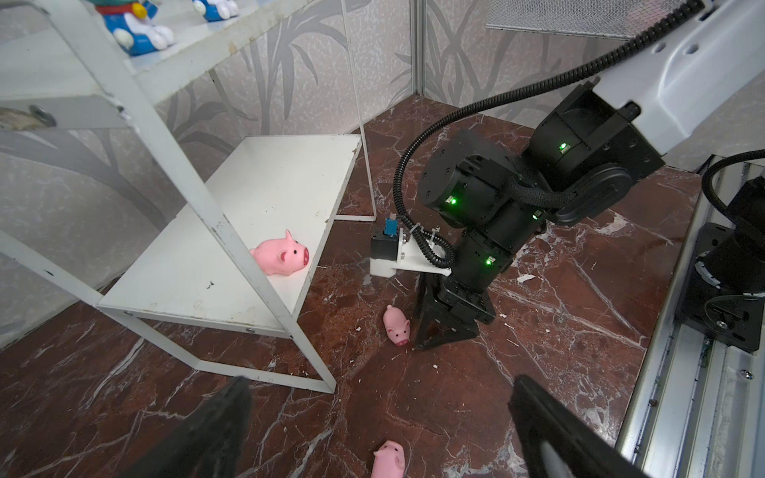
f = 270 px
On which side should I place a label so it sits over the shelf leg near (x=150, y=133), right or left?
Left

If the image is read out row by row starting from the top, is the shelf leg near (x=150, y=133) reached before the pink pig near (x=280, y=256)?
Yes

A card covers exactly one half of the image, left or right. Which half must it be if the shelf leg near (x=150, y=133) is showing?
Right

In standard image coordinates, where y grows downward, which of the pink pig near (x=280, y=256) or the shelf leg near (x=150, y=133) has the smaller y value?
The shelf leg

